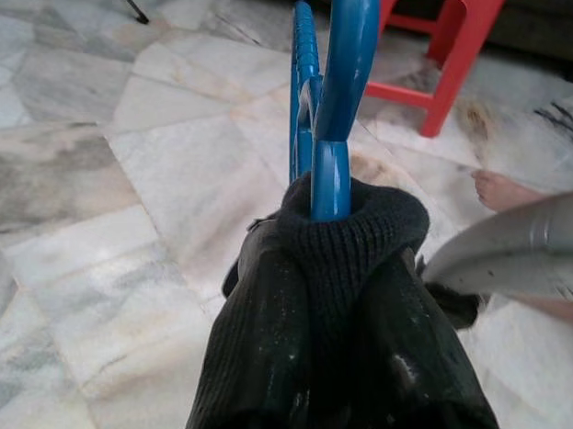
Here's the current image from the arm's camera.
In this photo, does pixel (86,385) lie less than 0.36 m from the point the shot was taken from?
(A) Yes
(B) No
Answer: B
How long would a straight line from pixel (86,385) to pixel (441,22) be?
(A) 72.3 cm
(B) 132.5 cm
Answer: B
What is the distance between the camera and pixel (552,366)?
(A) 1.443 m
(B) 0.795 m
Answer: B
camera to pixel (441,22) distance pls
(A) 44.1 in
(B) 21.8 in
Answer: A
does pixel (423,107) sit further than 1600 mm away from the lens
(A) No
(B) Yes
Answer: A
